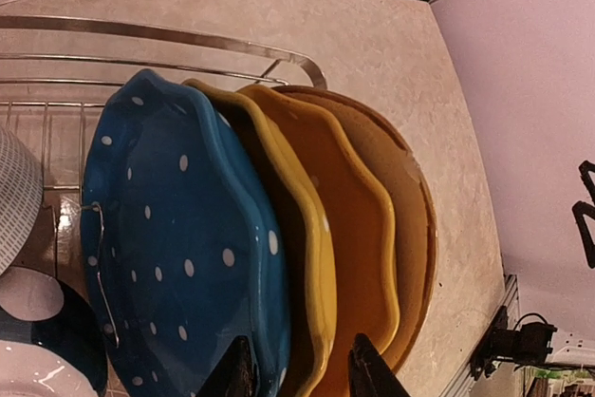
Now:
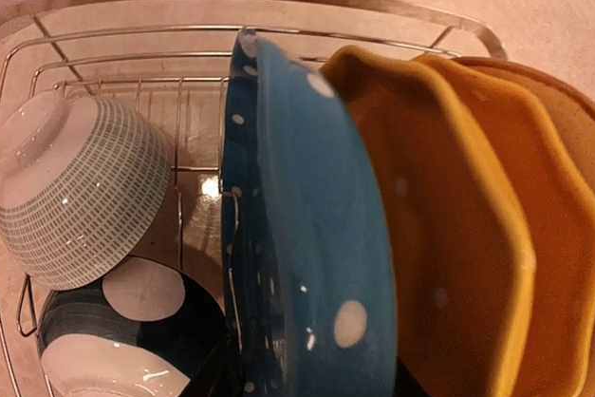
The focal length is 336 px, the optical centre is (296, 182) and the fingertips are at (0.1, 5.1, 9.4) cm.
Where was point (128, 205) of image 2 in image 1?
[11, 216]
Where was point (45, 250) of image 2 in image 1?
out of view
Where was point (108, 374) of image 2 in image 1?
[6, 375]
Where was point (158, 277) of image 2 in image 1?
[40, 283]
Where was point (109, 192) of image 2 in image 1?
out of view
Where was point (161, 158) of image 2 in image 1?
[35, 174]
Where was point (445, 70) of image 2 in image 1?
[267, 97]
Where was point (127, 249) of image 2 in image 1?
[12, 256]
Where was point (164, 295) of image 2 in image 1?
[47, 298]
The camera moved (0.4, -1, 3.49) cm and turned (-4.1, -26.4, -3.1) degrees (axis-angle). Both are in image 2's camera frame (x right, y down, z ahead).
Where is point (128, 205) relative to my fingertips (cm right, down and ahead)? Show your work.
Match in image 1: (11, 216)
Lens distortion: too large to triangulate
Estimated depth ≈ 13.2 cm
Right of the camera ≈ -7.2 cm
Down from the camera ≈ 1.0 cm
Offset = (right, down, depth) - fingertips = (-7.2, 1.0, 13.2) - (0.1, 5.1, 9.4) = (-7.3, -4.1, 3.8) cm
Would closing now pinch that exact spot? no
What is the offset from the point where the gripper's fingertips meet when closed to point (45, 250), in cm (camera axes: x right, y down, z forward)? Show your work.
Match in image 1: out of view, so can't triangulate
Estimated depth ≈ 11.4 cm
Right of the camera ≈ -10.8 cm
Down from the camera ≈ 2.9 cm
Offset = (right, down, depth) - fingertips = (-10.8, 2.9, 11.4) - (0.1, 5.1, 9.4) = (-10.9, -2.2, 2.0) cm
Would closing now pinch that exact spot? no
